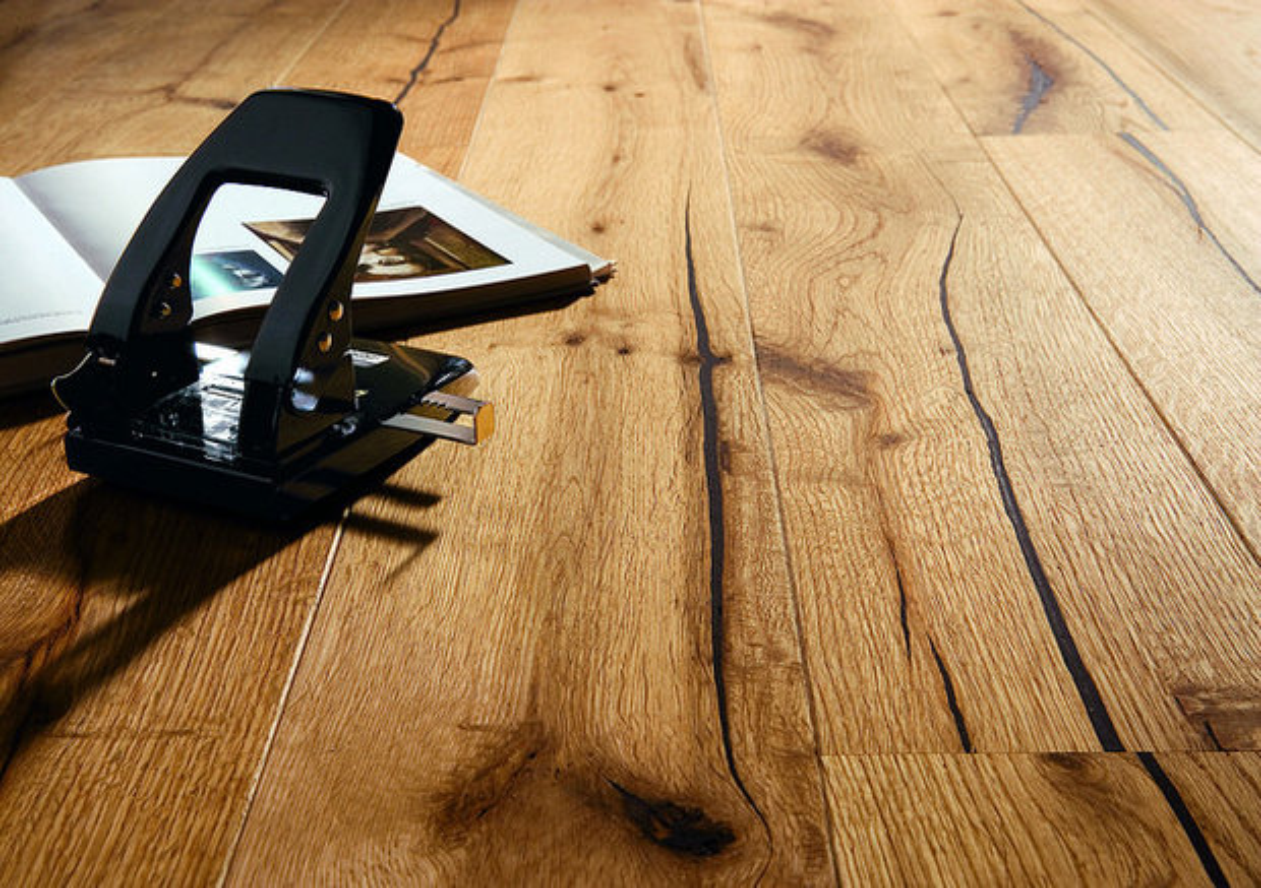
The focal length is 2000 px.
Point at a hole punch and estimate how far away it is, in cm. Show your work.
Position in the image: (297, 350)
Edge pixels: (208, 500), (342, 94)
Span in pixels = √((342 − 208)² + (500 − 94)²) = 428 px
Real span ≈ 13.9 cm
Depth = focal length × real span / span in pixels = 2000 × 13.9 / 428 = 65.0 cm
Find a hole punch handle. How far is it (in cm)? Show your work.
Position in the image: (304, 293)
Edge pixels: (125, 407), (348, 98)
Span in pixels = √((348 − 125)² + (407 − 98)²) = 381 px
Real span ≈ 12.1 cm
Depth = focal length × real span / span in pixels = 2000 × 12.1 / 381 = 63.5 cm
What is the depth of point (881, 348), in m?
0.795
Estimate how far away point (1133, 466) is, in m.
0.704
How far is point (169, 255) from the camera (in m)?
0.653
